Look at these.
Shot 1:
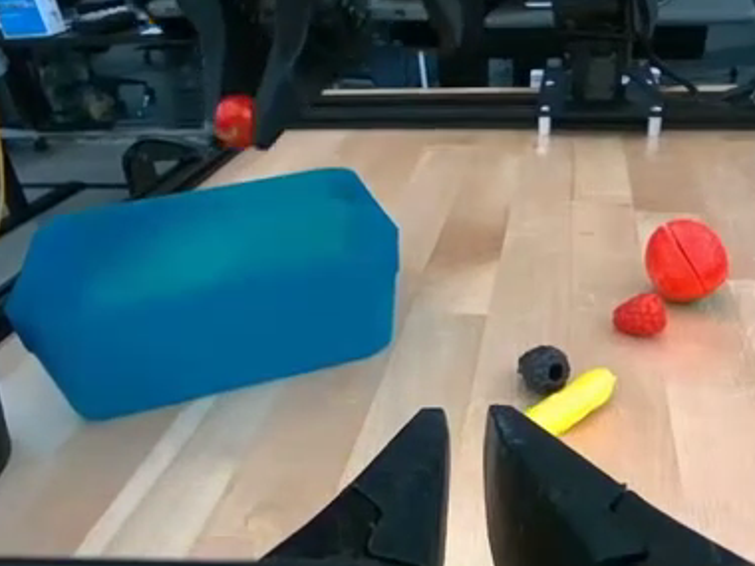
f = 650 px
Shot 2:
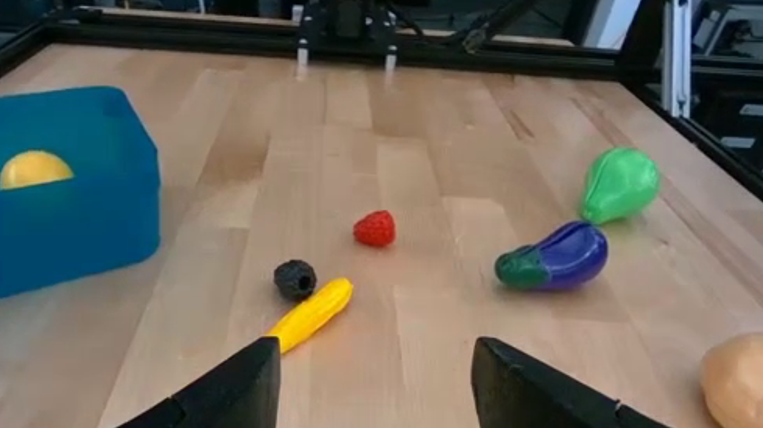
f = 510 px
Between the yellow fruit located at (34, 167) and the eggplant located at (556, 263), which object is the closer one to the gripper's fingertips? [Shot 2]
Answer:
the eggplant
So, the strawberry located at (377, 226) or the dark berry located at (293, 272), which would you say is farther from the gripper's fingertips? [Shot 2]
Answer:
the strawberry
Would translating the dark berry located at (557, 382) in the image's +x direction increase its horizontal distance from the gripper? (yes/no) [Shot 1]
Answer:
yes
